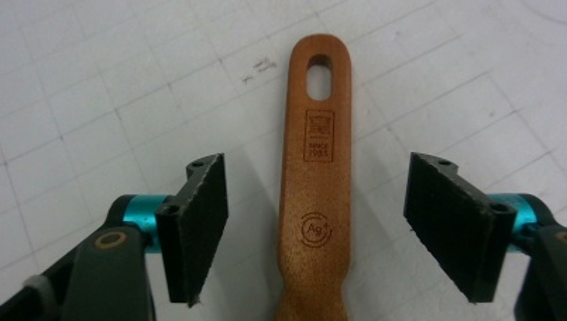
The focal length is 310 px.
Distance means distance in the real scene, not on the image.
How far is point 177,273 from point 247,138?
0.217 feet

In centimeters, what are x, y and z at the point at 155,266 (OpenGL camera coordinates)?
(-4.1, -3.4, -9.8)

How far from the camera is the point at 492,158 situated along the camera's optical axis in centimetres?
11.7

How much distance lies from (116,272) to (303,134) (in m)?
0.08

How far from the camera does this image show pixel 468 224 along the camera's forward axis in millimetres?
67

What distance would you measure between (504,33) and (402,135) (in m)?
0.07

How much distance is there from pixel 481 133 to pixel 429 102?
0.02m

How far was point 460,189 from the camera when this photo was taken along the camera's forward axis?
6.9 cm

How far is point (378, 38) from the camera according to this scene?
0.13 metres

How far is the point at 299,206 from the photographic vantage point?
106 mm

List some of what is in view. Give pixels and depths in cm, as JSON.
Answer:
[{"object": "wooden spatula", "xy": [315, 199], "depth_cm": 10.6}]

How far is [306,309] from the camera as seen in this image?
0.319ft

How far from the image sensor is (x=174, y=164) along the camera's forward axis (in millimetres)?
120

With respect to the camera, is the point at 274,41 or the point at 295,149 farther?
the point at 274,41

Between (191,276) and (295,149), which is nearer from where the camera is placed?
(191,276)

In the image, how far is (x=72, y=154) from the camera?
0.402ft

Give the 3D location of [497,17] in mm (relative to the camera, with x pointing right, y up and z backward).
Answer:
(92, 62, -132)

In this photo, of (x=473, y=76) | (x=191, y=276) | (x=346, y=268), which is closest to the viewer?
(x=191, y=276)
